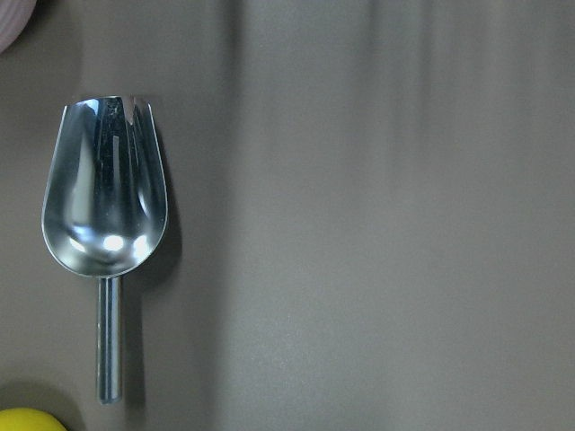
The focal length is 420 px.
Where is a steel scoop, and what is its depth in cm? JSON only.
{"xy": [104, 211], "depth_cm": 33.2}
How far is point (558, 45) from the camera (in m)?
0.34
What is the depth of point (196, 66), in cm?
34.7
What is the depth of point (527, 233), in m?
0.35
